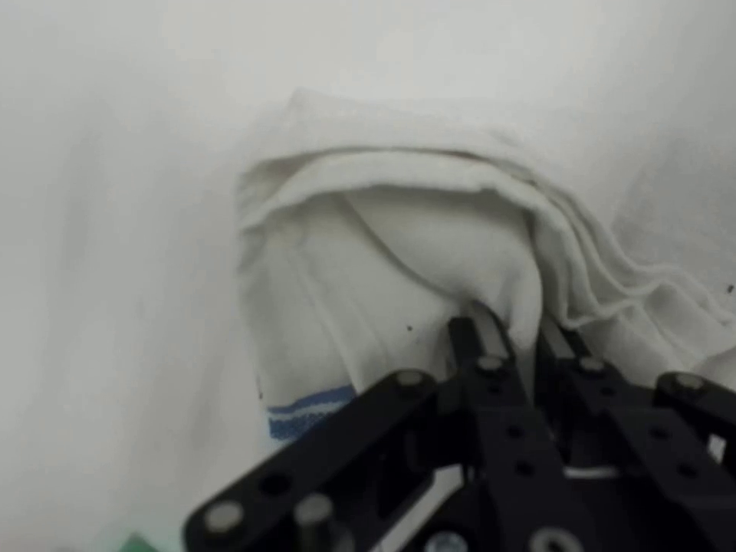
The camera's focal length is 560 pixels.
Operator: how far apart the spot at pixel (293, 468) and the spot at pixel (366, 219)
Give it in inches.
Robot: About 3.6 in.
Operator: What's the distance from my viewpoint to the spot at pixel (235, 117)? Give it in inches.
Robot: About 7.6 in.
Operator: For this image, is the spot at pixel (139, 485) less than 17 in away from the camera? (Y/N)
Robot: Y.
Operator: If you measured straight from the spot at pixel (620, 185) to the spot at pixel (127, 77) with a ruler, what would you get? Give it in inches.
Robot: About 6.6 in.
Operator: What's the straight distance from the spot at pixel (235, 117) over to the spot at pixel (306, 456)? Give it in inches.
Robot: About 5.2 in.
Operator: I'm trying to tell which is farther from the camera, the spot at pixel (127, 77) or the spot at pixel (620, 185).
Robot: The spot at pixel (127, 77).
